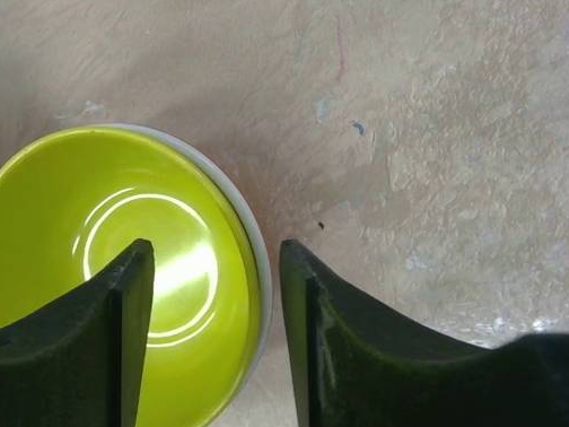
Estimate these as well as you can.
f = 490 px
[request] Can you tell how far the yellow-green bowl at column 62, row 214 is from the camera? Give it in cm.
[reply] The yellow-green bowl at column 62, row 214 sits about 19.0 cm away.
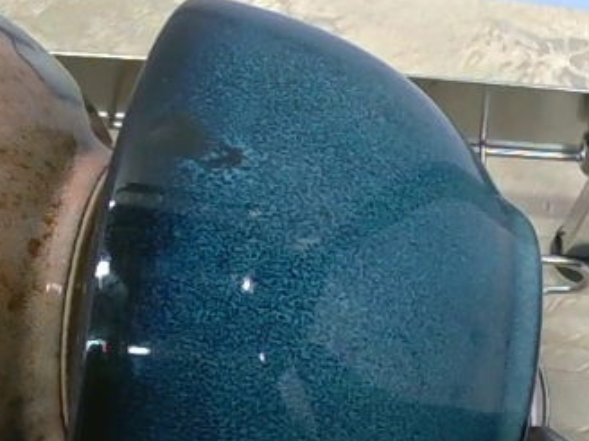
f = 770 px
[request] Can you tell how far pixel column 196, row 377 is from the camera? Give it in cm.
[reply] Pixel column 196, row 377 sits about 9.4 cm away.
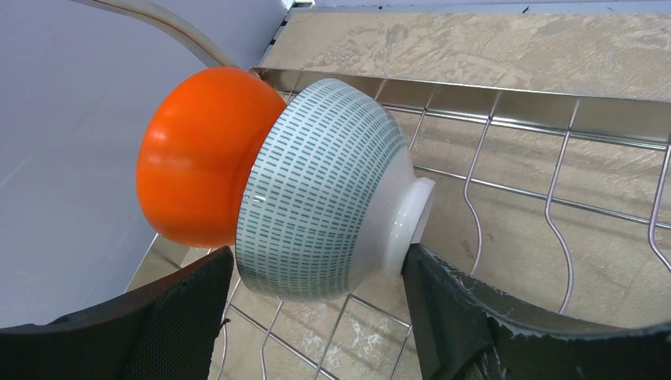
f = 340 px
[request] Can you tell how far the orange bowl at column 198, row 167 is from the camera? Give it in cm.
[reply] The orange bowl at column 198, row 167 sits about 16.3 cm away.
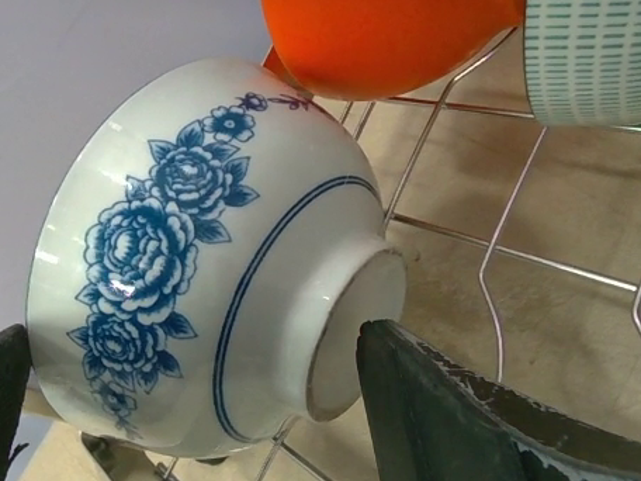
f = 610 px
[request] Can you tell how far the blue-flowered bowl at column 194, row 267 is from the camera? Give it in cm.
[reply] The blue-flowered bowl at column 194, row 267 sits about 12.4 cm away.
